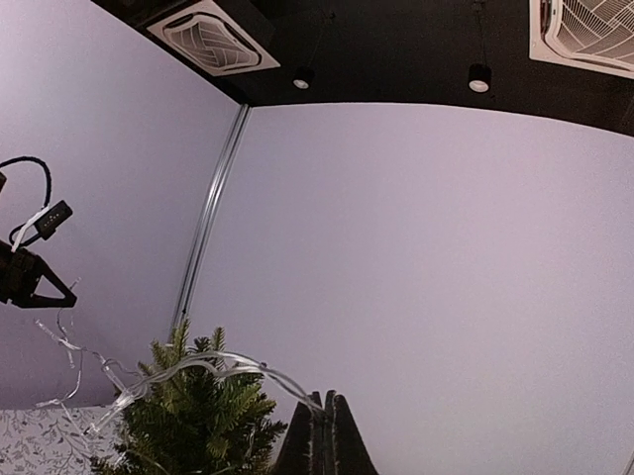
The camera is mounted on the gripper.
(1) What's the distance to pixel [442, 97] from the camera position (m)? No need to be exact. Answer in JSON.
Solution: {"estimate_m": 3.29}
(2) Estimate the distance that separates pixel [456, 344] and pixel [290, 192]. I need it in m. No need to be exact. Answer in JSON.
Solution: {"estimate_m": 0.53}
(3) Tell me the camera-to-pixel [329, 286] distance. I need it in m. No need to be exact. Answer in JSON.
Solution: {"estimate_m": 0.75}
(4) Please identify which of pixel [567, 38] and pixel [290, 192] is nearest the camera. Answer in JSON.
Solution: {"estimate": "pixel [290, 192]"}
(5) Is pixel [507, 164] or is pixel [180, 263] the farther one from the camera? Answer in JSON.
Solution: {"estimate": "pixel [180, 263]"}
